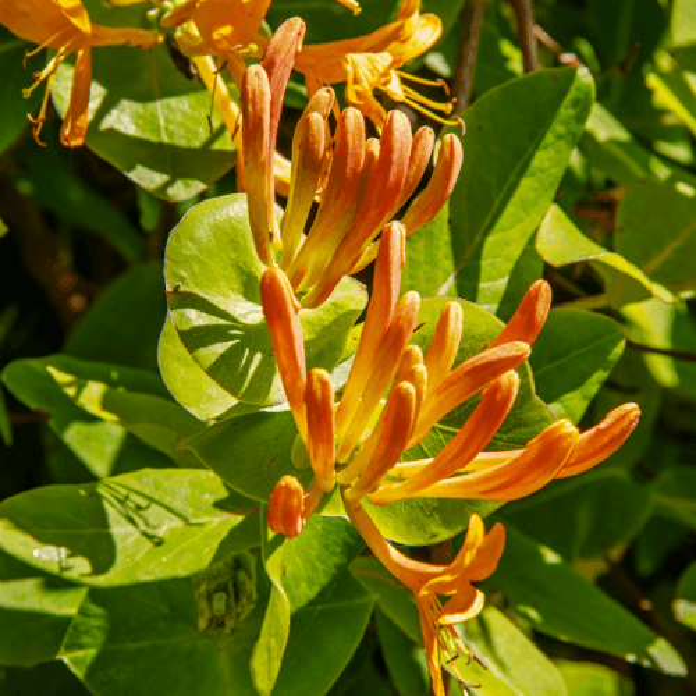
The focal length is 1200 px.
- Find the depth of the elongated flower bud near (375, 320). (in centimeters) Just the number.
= 19.1
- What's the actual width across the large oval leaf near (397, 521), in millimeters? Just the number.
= 41
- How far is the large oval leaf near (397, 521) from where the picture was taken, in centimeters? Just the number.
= 20.9
